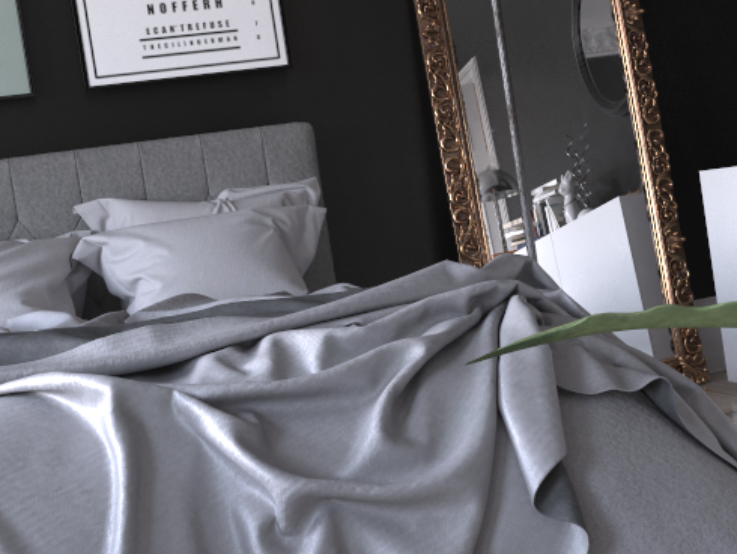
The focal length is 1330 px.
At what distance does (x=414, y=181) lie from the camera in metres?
5.43

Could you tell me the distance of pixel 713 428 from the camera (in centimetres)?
282

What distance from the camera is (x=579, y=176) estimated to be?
5.46 metres

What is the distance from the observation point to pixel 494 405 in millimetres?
2577

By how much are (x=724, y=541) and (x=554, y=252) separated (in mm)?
2956

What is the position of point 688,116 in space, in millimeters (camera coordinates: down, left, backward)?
(-699, -1394, -5725)

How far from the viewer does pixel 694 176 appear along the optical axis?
5.74m

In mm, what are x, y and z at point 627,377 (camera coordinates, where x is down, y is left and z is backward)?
(208, -539, -2741)

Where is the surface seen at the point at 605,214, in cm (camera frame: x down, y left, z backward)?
(-26, -98, -548)

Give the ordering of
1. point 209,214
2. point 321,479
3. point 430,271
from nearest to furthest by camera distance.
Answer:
point 321,479 → point 430,271 → point 209,214

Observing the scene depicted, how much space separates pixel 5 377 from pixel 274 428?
571 millimetres

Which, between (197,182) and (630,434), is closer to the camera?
(630,434)

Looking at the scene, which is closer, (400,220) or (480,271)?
(480,271)

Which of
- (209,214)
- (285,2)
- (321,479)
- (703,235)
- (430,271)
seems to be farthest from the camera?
(703,235)

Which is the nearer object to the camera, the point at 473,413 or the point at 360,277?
the point at 473,413

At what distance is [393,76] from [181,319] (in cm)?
262

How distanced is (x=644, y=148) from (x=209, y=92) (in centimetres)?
180

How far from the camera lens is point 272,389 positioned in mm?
2571

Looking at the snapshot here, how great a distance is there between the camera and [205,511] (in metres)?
2.48

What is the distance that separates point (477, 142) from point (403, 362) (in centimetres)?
284

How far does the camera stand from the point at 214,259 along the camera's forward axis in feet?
14.7

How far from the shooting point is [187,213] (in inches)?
191

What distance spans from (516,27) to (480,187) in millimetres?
687
